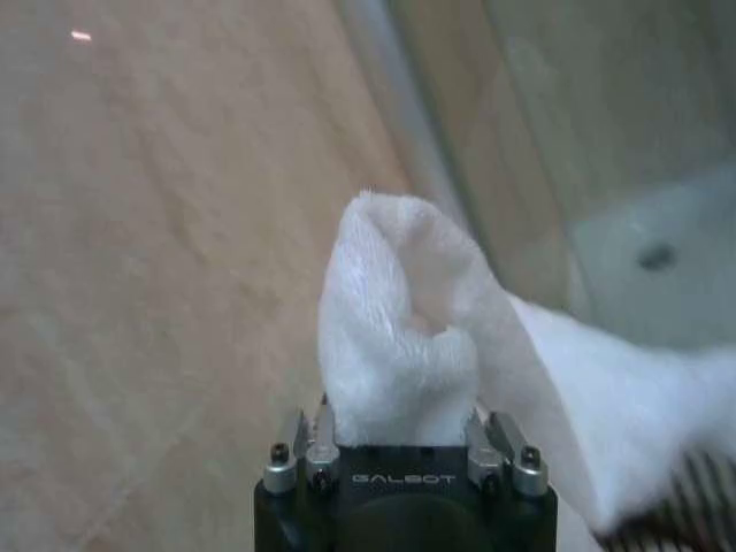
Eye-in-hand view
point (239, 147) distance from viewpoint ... 23.3 cm
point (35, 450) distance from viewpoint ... 13.4 cm
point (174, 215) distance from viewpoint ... 19.1 cm
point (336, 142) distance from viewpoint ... 31.0 cm
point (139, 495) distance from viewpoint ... 15.5 cm
